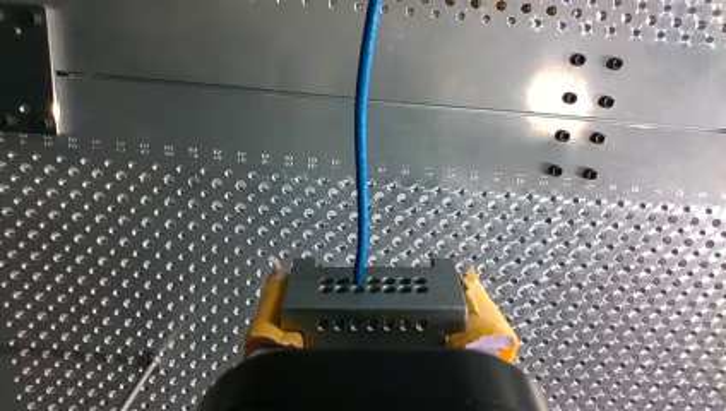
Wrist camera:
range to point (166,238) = 46 cm.
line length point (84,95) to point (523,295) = 41 cm.
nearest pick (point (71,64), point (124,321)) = Point (71,64).
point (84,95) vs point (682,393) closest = Point (84,95).
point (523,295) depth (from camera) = 48 cm.
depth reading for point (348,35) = 41 cm.
